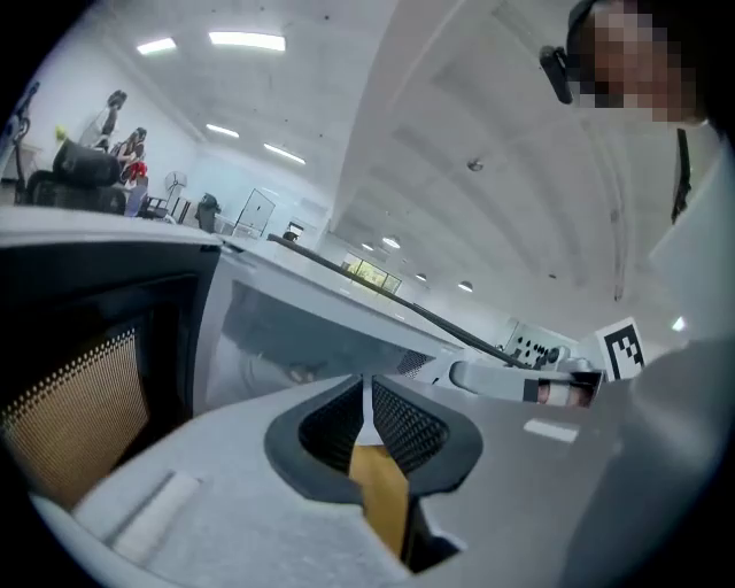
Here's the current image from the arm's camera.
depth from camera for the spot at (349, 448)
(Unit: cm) 8.4
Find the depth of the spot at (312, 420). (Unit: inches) 2.4
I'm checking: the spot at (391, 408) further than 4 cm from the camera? Yes
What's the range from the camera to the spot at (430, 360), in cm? 25.1
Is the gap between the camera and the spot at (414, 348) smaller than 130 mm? No
